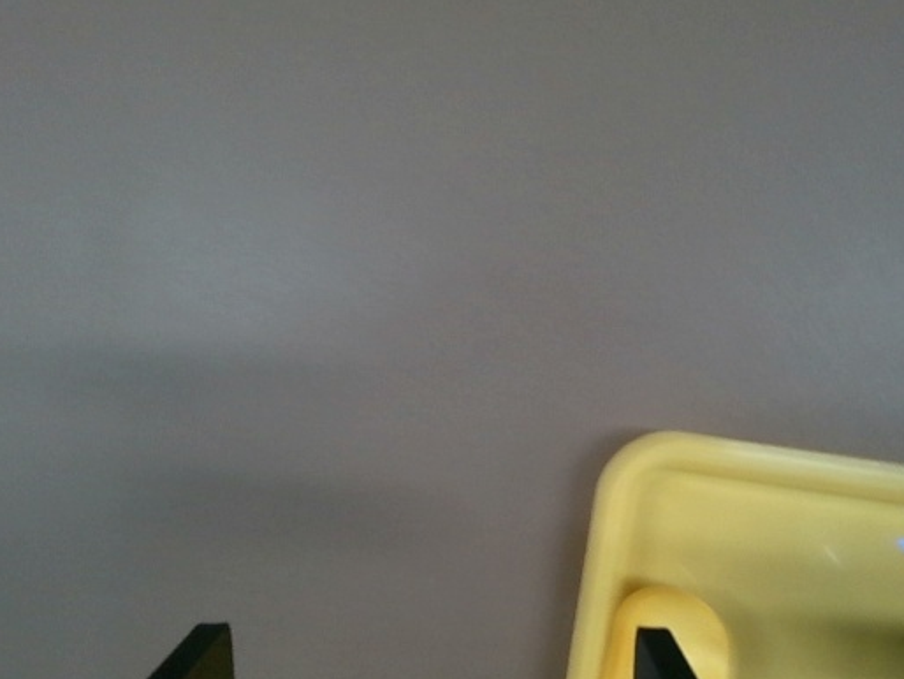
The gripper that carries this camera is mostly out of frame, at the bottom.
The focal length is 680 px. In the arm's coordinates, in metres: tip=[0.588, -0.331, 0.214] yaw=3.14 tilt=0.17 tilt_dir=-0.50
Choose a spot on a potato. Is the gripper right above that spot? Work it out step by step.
Potato: at (700, 635)
Spot straight below the gripper: (513, 529)
Gap right in the picture ≈ 0.089 m
Gap up in the picture ≈ -0.045 m
Picture right, in the arm's axes = (cos(yaw), sin(yaw)) = (cos(3.14), sin(3.14)) = (-1.000, 0.002)
Picture up, in the arm's axes = (-sin(yaw), cos(yaw)) = (-0.002, -1.000)
Move = gap right × picture right + gap up × picture up = 0.089 × (-1.000, 0.002) + (-0.045) × (-0.002, -1.000) = (-0.089, 0.045) m
Goal = tip + move = (0.588, -0.331) + (-0.089, 0.045) = (0.499, -0.286) m
Length of the move = √((-0.089)² + 0.045²) = 0.100 m
Lined up (within 0.02 m)? 0.100 ≥ 0.02, so no
